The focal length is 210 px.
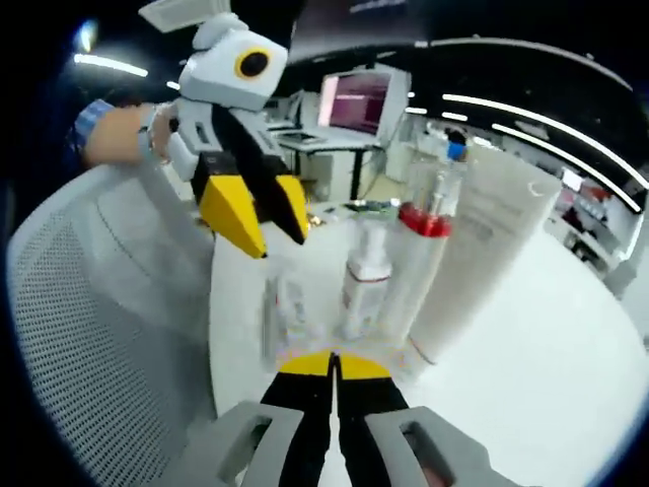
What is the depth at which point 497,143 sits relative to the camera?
3027 mm

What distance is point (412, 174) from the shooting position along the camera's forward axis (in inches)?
5.51

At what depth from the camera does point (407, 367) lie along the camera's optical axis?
0.571 feet

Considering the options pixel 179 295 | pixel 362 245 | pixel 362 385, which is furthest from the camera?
pixel 179 295

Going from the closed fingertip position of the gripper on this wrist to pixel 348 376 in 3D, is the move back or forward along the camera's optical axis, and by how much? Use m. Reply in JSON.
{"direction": "back", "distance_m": 0.046}

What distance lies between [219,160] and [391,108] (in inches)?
23.28

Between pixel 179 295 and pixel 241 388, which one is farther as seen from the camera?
pixel 179 295

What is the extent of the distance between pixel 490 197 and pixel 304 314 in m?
0.197

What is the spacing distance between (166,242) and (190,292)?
0.240 ft

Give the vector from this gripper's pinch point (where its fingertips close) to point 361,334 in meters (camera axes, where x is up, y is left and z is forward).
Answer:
(-0.020, -0.011, 0.063)

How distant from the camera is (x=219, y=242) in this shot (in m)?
0.312

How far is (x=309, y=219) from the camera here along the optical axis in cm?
39.9

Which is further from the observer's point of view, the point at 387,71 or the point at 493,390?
the point at 387,71

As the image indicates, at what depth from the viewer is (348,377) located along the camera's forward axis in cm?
8.1

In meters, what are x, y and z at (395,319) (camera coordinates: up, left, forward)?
(-0.057, -0.050, 0.177)

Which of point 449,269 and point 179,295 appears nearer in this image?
point 449,269

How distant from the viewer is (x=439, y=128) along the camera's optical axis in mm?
3389

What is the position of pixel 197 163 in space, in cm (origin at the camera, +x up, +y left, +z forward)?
(5.2, 8.1, 9.6)

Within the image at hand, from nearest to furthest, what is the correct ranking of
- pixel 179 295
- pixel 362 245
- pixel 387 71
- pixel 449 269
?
pixel 449 269, pixel 362 245, pixel 179 295, pixel 387 71

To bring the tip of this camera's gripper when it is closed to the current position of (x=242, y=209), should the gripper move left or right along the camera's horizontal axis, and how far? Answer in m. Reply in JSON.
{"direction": "left", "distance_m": 0.059}

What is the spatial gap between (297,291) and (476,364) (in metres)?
0.221

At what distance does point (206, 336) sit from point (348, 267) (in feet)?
0.554

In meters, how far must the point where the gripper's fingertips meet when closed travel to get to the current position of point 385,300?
0.055

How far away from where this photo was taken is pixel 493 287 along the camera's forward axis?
96mm

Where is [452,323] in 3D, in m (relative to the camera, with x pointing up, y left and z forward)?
(-0.046, -0.075, 0.122)

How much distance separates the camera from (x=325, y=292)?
0.249m

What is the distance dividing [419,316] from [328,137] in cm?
54.0
